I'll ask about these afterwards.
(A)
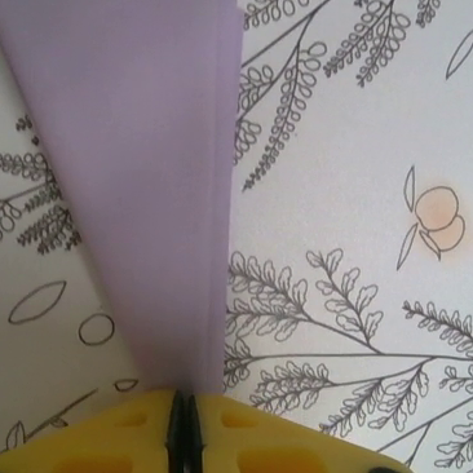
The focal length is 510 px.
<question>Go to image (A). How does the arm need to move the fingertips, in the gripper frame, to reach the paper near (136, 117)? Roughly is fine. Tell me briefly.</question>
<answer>Travel 0 in to the left, 2 in up and 1 in forward.</answer>
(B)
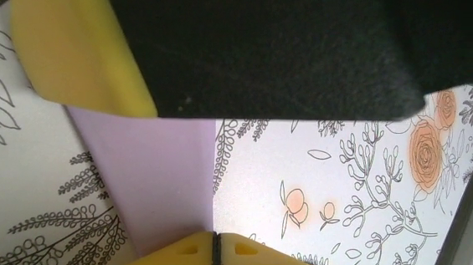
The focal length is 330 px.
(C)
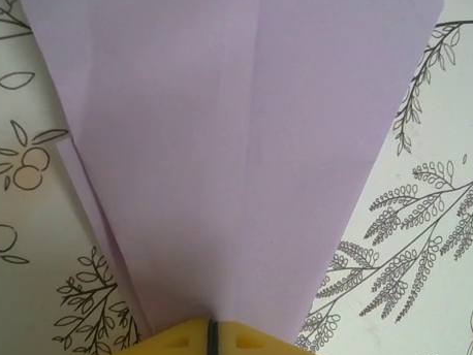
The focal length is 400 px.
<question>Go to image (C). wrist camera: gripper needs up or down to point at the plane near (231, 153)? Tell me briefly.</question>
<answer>Move the hand up.</answer>
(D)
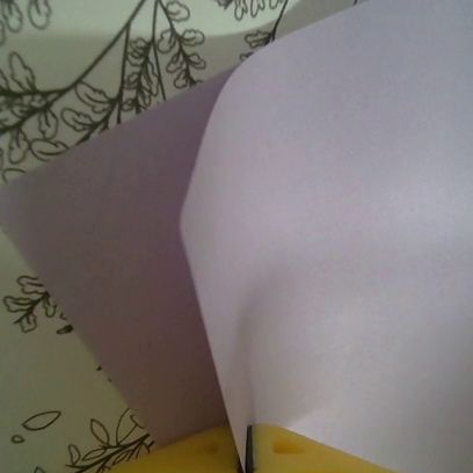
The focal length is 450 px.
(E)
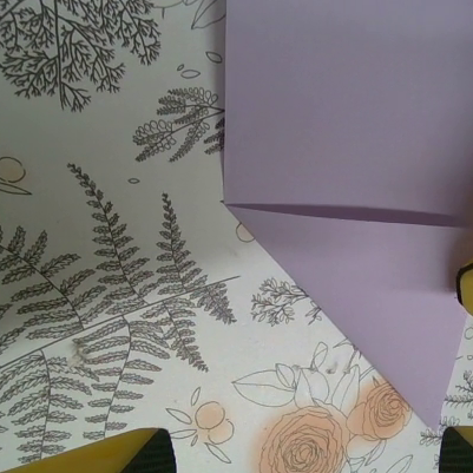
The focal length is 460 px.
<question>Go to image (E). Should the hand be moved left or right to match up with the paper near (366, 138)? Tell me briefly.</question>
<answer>The answer is right.</answer>
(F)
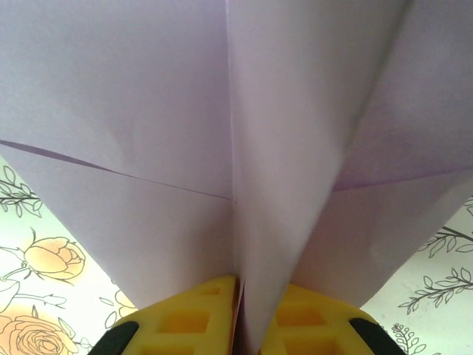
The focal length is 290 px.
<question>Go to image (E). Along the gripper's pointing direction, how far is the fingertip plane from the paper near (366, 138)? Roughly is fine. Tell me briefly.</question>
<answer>4 in or so.</answer>
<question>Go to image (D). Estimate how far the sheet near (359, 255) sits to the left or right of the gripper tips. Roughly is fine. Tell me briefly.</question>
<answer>Roughly 1 in to the right.</answer>
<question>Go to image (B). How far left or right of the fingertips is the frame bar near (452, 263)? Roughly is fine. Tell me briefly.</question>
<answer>Something like 6 in to the right.</answer>
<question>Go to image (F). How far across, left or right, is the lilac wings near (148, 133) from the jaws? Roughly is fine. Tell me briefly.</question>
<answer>I'd say 1 in to the left.</answer>
